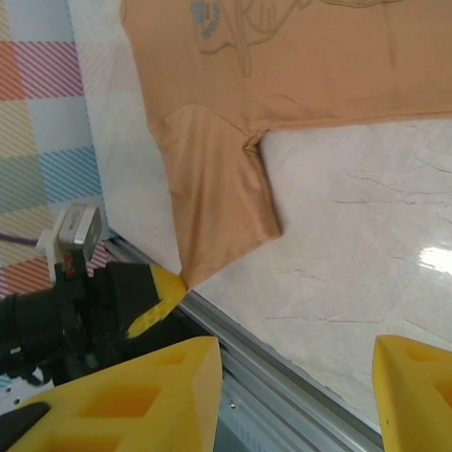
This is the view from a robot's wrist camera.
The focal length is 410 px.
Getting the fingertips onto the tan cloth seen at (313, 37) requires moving 1 centimeter to the right, 5 centimeters up and 20 centimeters forward.
